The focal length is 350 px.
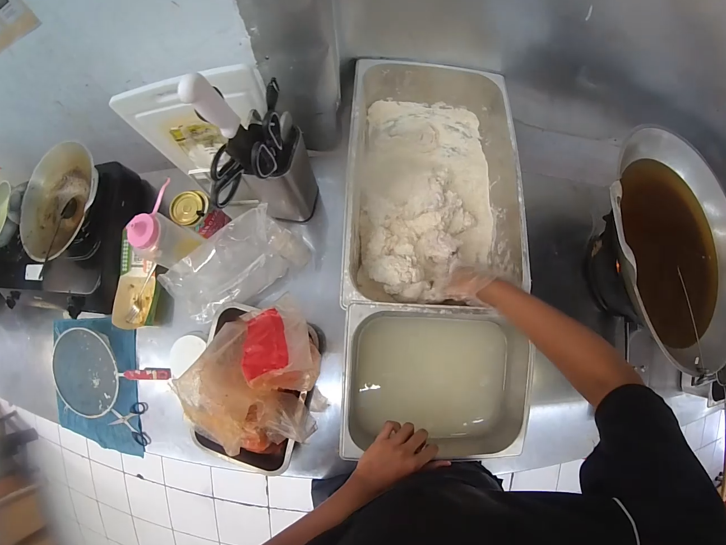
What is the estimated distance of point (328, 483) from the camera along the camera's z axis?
24.33 inches

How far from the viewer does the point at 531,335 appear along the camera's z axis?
0.433 metres

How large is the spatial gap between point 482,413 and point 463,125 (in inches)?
25.62

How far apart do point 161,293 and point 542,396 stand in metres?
0.918

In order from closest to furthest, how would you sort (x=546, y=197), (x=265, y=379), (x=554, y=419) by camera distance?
(x=265, y=379), (x=554, y=419), (x=546, y=197)

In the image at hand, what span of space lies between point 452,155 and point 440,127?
0.079m

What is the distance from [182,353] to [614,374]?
737 millimetres

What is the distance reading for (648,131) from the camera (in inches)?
18.90

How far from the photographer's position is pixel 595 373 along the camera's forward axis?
33.2 centimetres

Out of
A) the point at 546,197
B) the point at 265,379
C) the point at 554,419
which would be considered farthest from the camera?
the point at 546,197

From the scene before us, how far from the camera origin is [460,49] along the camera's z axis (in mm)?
603

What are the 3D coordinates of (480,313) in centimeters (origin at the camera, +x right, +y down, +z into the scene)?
(19.0, 6.5, 53.6)

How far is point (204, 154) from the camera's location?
1.763ft

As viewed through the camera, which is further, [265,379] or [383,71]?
[383,71]

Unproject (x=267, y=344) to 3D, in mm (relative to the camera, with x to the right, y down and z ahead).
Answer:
(-143, 107, 497)

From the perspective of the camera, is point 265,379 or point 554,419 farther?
point 554,419

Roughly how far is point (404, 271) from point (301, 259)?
0.220 metres

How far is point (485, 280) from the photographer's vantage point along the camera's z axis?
0.524 m

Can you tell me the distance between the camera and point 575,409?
61.9 centimetres

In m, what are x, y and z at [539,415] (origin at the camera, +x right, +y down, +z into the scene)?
(0.383, 0.306, 0.630)

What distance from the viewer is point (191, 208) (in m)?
0.586

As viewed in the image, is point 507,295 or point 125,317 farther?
point 125,317

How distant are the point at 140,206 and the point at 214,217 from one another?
0.282 meters
